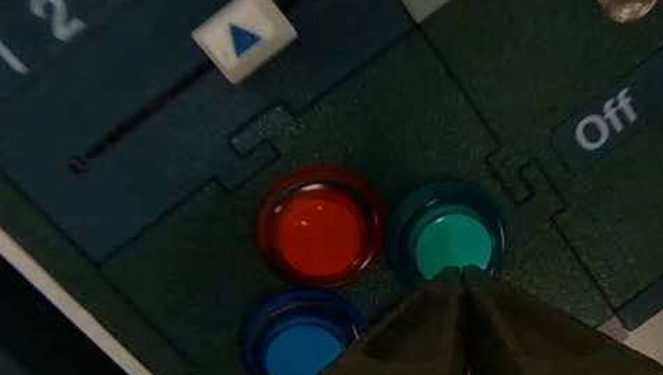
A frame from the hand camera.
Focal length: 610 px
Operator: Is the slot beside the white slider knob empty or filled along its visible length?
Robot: Empty
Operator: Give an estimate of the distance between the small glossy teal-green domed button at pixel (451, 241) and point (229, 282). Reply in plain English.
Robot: The direct distance between the small glossy teal-green domed button at pixel (451, 241) and point (229, 282) works out to 2.3 inches.
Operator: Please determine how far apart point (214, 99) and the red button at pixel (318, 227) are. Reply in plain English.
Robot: Point (214, 99) and the red button at pixel (318, 227) are 1.6 inches apart.
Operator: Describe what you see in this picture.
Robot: A dark panel with puzzle-like outlines holds red, green and blue round buttons and a white slider knob marked with a blue triangle, with dark gripper fingers at the bottom edge.
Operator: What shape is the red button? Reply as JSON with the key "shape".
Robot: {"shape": "round"}
